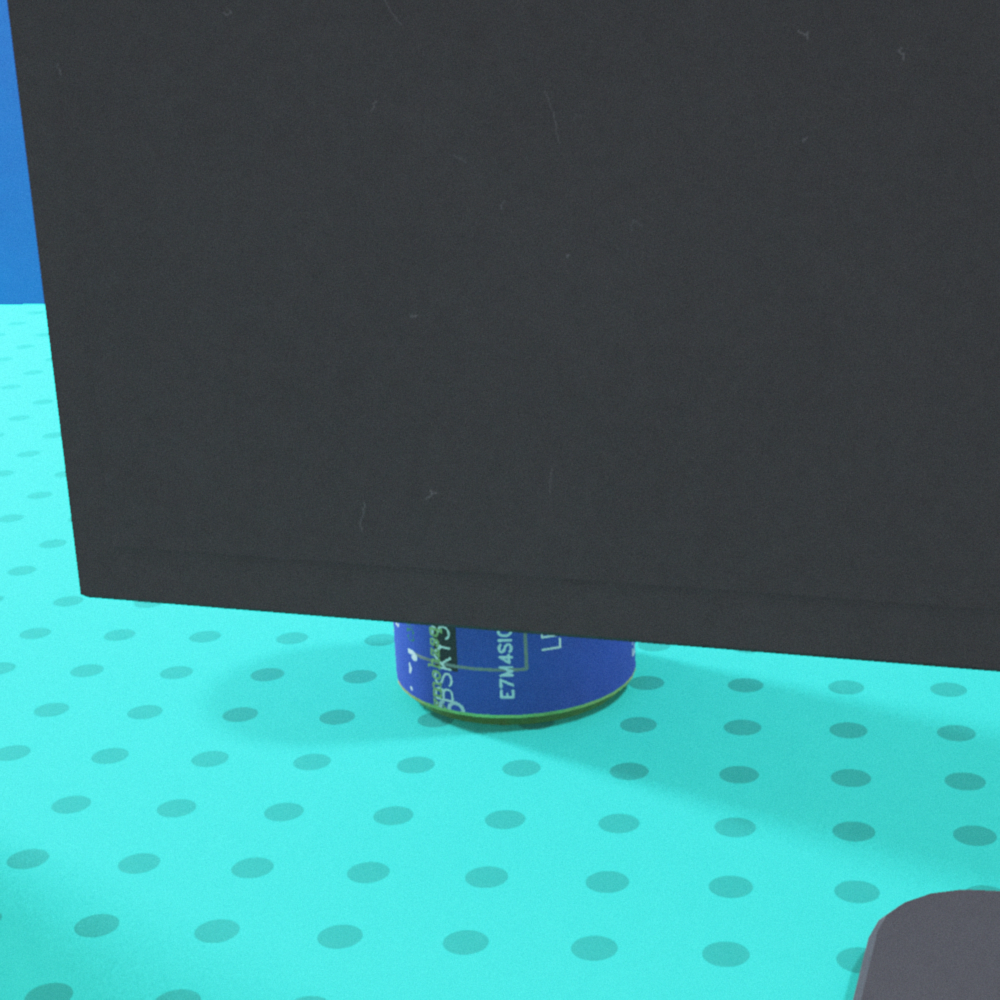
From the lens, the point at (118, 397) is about thirty-five centimetres away.
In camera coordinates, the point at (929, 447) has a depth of thirty centimetres.
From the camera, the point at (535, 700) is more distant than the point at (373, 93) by twenty-two centimetres.
